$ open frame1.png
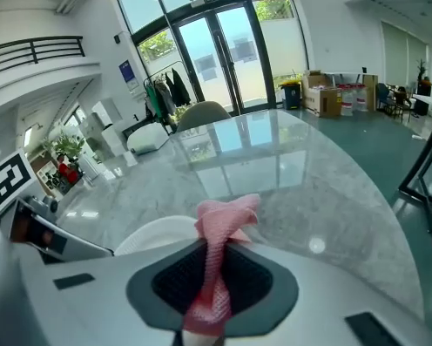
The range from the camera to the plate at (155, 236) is 15.3 cm.
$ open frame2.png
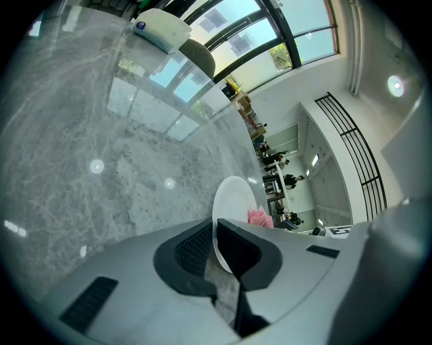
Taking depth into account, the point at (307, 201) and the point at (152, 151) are 753.1 cm apart.
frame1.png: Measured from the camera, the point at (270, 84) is 240.1 cm away.
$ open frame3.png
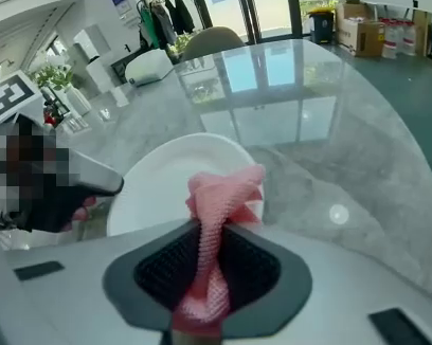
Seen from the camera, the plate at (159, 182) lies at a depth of 18.2 cm.
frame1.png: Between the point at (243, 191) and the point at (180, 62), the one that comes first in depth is the point at (243, 191).
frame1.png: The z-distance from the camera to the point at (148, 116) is 261.0 cm.
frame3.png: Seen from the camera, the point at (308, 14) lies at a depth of 161.6 cm.
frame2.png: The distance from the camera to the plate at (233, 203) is 15.0 cm.
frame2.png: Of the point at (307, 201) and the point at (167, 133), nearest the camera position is the point at (167, 133).
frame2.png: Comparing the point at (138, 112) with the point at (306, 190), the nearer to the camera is the point at (138, 112).
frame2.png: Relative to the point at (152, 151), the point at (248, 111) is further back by 252.0 cm.
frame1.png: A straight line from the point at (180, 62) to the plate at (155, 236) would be 328.0 cm long.
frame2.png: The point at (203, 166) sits 14.4 cm from the camera.
